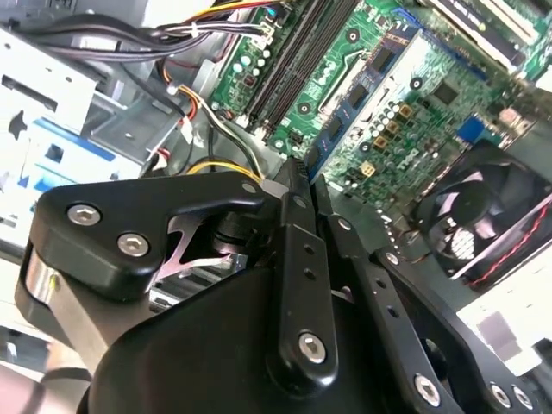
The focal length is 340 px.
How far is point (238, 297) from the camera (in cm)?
7.8
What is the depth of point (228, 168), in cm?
36.5
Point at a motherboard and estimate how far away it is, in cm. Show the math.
Position in the image: (437, 82)
Edge pixels: (214, 108), (513, 108)
Size in the image = 513 − 214 = 299 px
True size ≈ 27.3 cm
Depth = focal length × true size / size in the image = 340 × 27.3 / 299 = 31.0 cm
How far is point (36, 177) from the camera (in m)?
0.196
